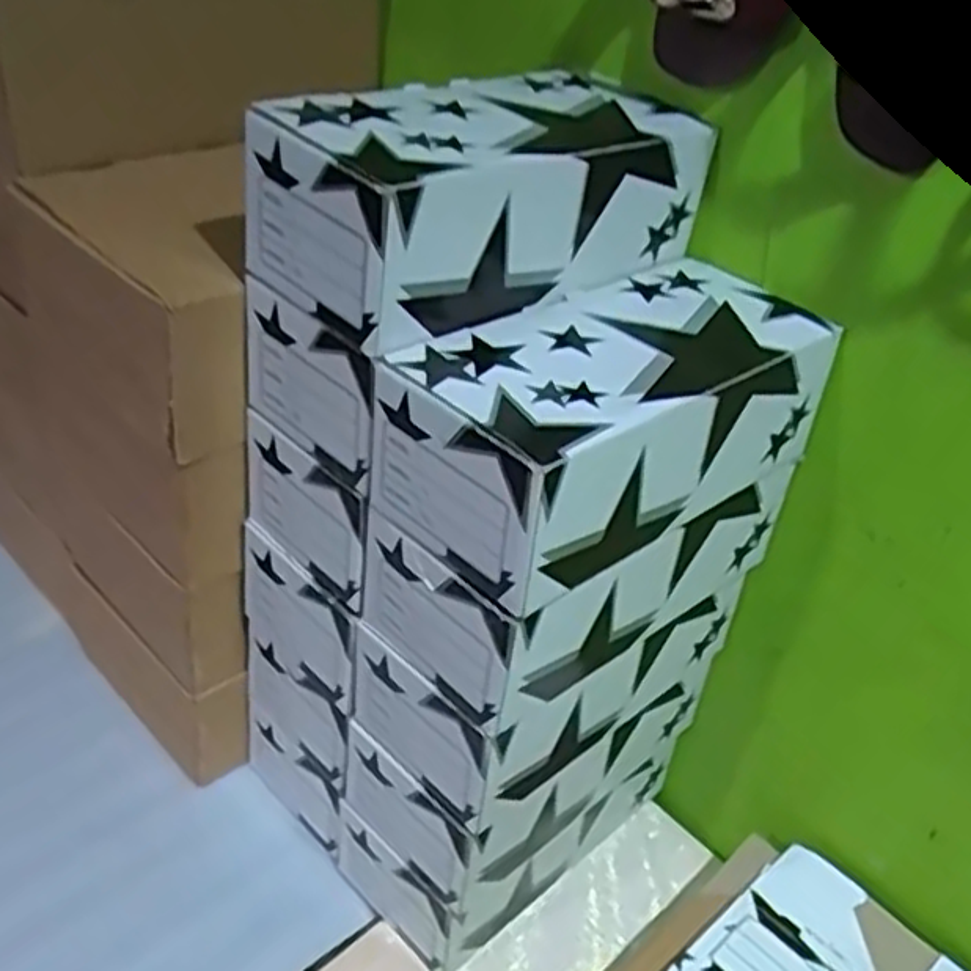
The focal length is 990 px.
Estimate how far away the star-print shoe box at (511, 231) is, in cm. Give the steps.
Opposite edges: (246, 231), (705, 184)
Real size ≈ 27.3 cm
Size in the image = √((705 - 246)² + (231 - 184)²) = 461 px
Distance = focal length · real size / size in the image = 990 · 27.3 / 461 = 58.6 cm
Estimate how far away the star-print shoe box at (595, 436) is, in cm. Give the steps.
Opposite edges: (454, 549), (831, 367)
Real size ≈ 24.2 cm
Size in the image = √((831 - 454)² + (549 - 367)²) = 419 px
Distance = focal length · real size / size in the image = 990 · 24.2 / 419 = 57.2 cm
